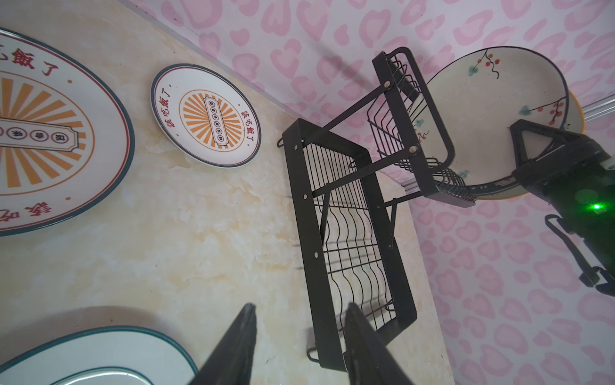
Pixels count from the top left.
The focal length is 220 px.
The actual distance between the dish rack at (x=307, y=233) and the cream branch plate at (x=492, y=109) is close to 35.1 cm.
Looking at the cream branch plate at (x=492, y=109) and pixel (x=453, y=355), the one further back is pixel (x=453, y=355).
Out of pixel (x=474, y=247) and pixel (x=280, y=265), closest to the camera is pixel (x=280, y=265).
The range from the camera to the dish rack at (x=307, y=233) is 36.7 cm.
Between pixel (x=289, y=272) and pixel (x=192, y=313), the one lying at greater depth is pixel (x=289, y=272).
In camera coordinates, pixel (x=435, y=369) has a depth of 59.3 cm.
